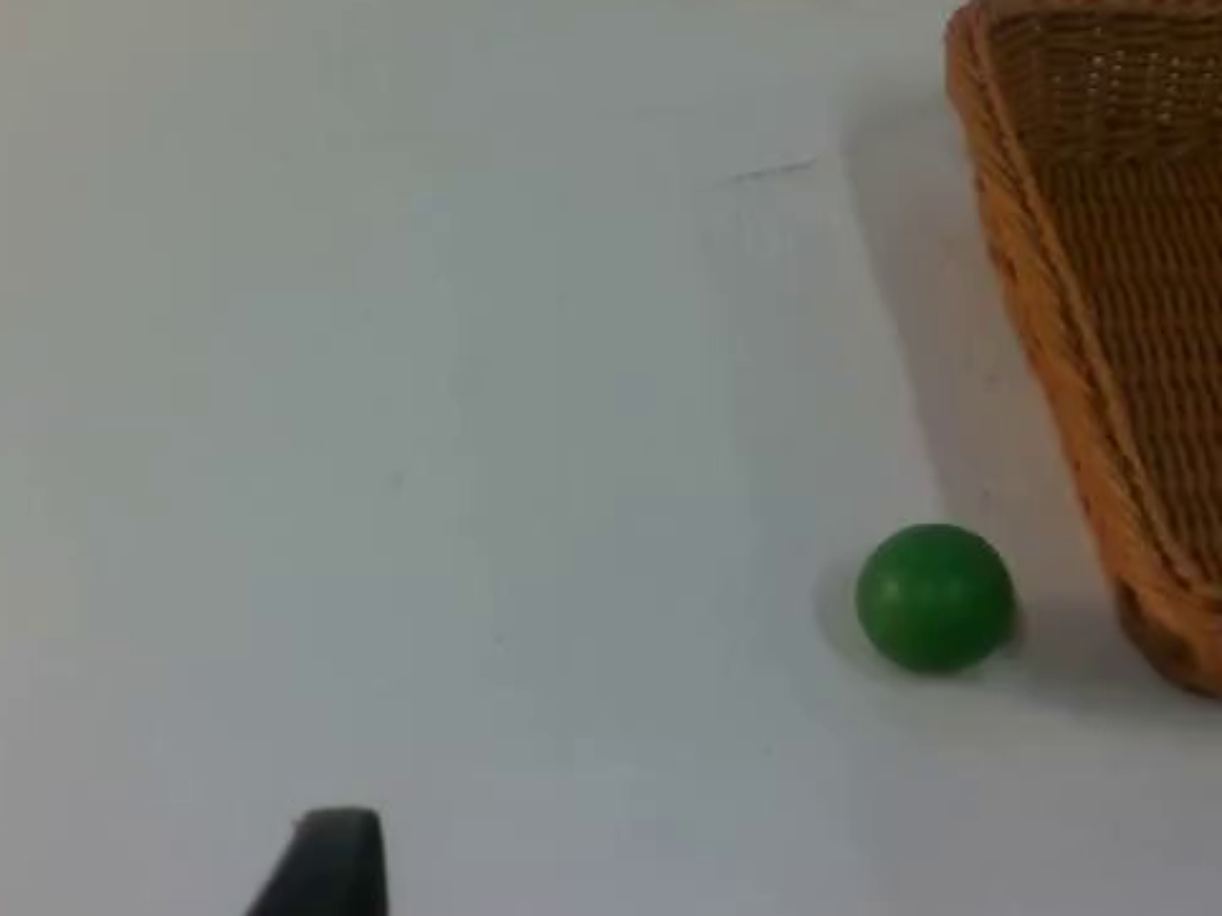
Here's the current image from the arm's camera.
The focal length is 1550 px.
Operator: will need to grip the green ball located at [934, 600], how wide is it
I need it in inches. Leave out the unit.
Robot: 1.7
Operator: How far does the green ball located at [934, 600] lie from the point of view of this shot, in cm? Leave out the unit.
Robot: 44.2
